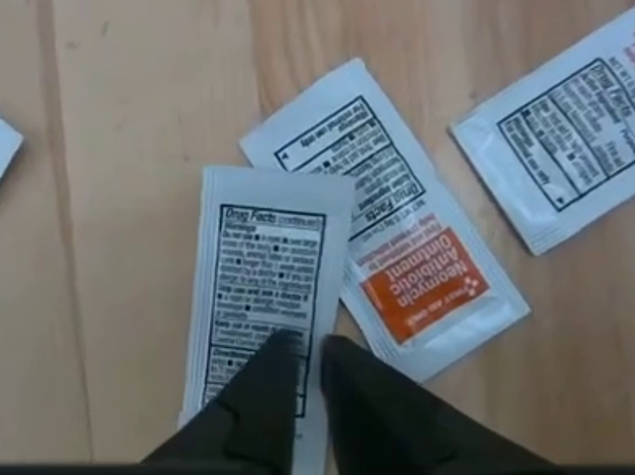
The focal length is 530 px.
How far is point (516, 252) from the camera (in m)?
0.11
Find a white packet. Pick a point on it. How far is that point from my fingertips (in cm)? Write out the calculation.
Where the fingertips would meet: at (313, 352), depth ≈ 10.9 cm
White packet: at (432, 296), depth ≈ 11.0 cm
Ahead = object depth − fingertip depth = 11.0 − 10.9 = 0.1 cm
Right of the fingertips ≈ 2.5 cm
Down from the fingertips ≈ -1.1 cm
Total distance = √(ahead² + right² + down²) = √(0.1² + 2.5² + (-1.1)²) = 2.7 cm
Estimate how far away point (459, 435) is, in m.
0.07
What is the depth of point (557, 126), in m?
0.11
